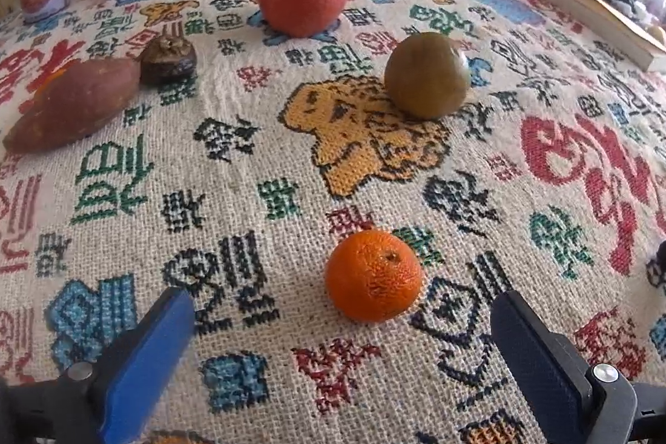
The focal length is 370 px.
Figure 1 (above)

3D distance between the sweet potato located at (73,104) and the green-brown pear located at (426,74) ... 18.7 centimetres
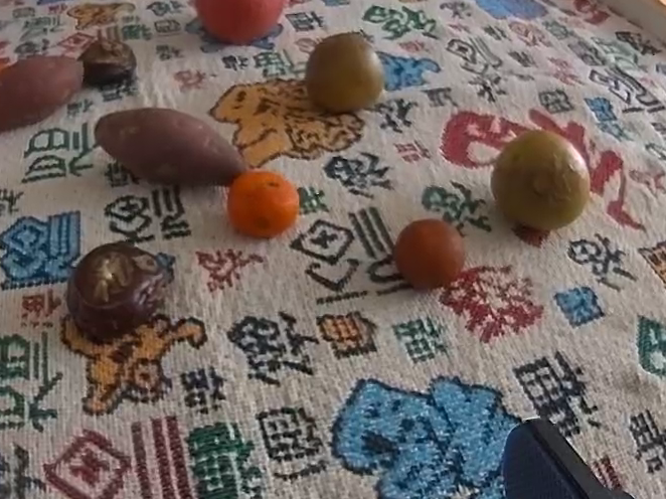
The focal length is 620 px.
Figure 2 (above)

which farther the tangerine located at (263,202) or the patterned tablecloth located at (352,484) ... the tangerine
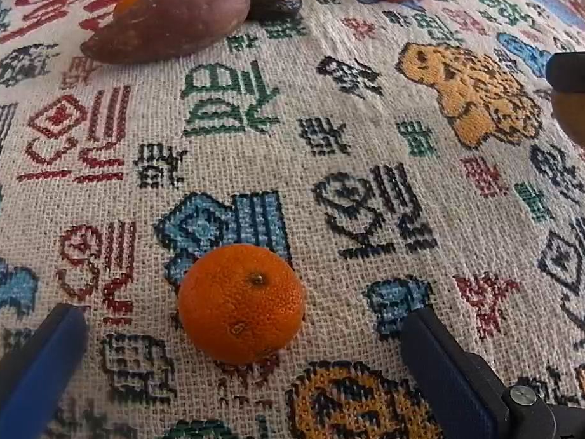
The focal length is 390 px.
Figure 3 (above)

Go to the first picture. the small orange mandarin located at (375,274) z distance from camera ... 11.6 centimetres
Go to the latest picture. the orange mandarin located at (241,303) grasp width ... 3.2 centimetres
